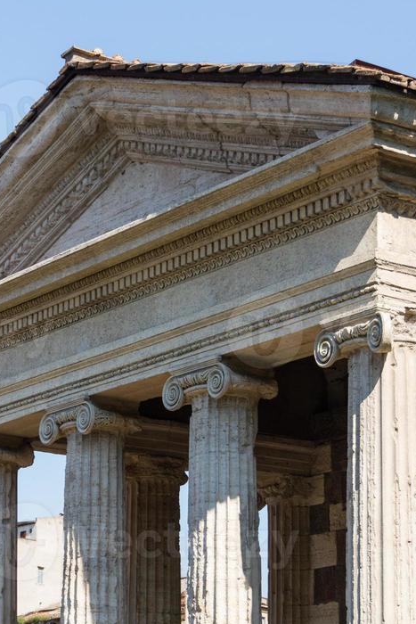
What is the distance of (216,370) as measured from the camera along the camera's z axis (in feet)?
51.6

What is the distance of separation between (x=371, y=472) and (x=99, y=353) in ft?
15.8

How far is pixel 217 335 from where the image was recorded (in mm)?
15798

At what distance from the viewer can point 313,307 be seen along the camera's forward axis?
14653 millimetres

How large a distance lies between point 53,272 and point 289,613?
219 inches

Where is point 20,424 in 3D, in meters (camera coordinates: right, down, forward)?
(-2.39, 1.44, 19.13)

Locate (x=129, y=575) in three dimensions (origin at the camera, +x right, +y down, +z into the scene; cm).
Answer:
(-104, 348, 1978)

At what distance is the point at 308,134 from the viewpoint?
14.8 meters

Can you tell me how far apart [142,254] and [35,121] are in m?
2.63

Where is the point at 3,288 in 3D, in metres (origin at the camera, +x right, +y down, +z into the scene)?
(-2.57, -0.30, 18.87)

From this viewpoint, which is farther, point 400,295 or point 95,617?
point 95,617

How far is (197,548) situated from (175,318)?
256cm

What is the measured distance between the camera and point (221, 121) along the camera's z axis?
15767mm

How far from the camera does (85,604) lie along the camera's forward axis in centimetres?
1726

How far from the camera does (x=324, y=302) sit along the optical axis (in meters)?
14.5

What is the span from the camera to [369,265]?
1398cm

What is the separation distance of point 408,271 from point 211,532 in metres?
3.49

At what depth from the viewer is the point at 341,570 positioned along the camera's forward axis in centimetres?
1952

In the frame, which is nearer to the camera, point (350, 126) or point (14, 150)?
point (350, 126)

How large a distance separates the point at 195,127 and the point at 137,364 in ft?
9.02
